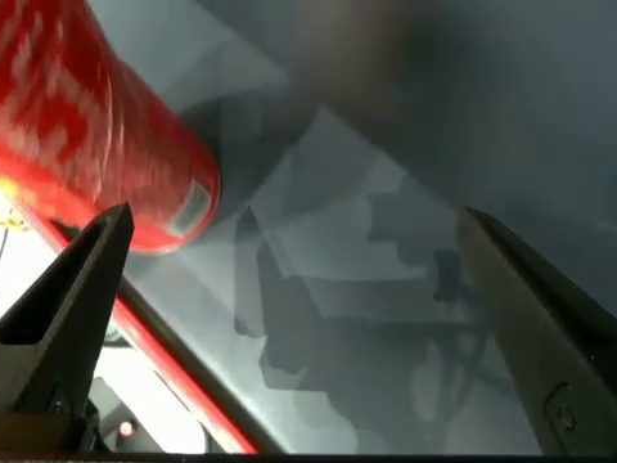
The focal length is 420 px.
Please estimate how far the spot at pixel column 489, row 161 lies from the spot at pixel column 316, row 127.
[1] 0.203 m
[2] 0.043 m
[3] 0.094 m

[3] 0.094 m

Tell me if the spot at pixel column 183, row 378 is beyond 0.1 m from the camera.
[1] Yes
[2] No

[1] Yes

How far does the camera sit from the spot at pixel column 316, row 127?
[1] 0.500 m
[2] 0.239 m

[2] 0.239 m

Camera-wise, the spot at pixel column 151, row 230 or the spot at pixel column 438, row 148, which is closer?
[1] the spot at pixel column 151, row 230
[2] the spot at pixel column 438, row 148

[1] the spot at pixel column 151, row 230

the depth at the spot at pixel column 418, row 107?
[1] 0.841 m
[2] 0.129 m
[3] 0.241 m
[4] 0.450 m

[3] 0.241 m

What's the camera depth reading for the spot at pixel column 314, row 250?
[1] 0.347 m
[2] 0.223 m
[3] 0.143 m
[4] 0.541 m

[2] 0.223 m

